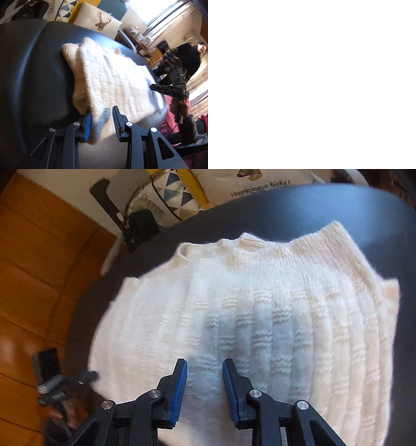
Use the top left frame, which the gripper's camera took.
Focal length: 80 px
From where the camera sits, does point x=92, y=112 lie nearer than point x=165, y=70? Yes or no?
Answer: Yes
What's the depth of point x=91, y=101 in this frame? Measure in mm. Number only.
Answer: 113
Point x=76, y=111 closer than point x=127, y=31? Yes or no?
Answer: Yes
